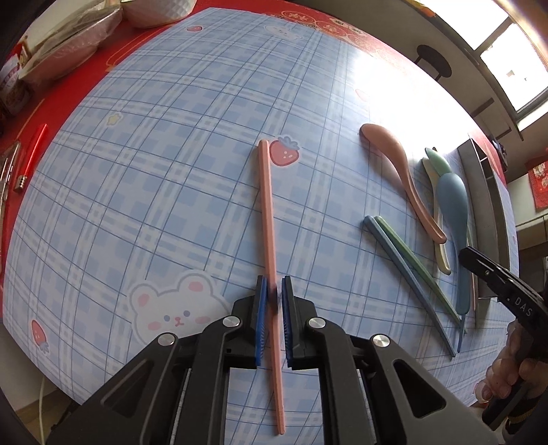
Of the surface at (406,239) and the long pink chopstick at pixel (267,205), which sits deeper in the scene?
In this photo, of the surface at (406,239) and the long pink chopstick at pixel (267,205), the more distant one is the surface at (406,239).

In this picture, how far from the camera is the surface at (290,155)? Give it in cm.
The distance from the camera to the surface at (290,155) is 15.8 centimetres.

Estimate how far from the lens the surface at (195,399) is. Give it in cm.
From the lens, the surface at (195,399) is about 3.8 centimetres away.

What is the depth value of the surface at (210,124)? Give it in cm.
Measured from the camera, the surface at (210,124) is 15.0 centimetres away.

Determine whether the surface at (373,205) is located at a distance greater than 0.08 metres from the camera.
yes

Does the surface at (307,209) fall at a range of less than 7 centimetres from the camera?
no

